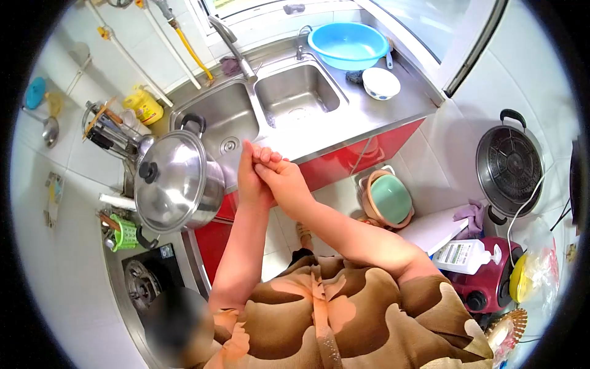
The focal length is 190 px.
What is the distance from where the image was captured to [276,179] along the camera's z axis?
0.968 feet

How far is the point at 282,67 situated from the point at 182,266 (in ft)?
2.959

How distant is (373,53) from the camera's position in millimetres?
653

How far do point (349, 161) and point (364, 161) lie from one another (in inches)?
4.47

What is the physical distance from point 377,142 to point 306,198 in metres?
1.119

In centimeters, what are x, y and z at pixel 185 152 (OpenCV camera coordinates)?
(-29.5, -7.8, 42.3)

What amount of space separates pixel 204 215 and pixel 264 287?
286 millimetres

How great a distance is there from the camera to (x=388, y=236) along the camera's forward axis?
269 millimetres

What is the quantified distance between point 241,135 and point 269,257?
75.3cm

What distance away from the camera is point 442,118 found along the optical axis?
23.93 inches

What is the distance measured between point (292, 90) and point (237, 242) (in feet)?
2.620

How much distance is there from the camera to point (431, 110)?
657 millimetres

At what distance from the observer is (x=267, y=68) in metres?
0.743

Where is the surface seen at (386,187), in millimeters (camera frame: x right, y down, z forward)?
(567, 28, 1144)

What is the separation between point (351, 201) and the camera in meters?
1.315

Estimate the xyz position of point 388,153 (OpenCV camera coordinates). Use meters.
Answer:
(0.622, -0.203, 1.215)

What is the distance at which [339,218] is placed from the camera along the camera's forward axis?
0.289 m

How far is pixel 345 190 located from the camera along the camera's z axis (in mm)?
1266
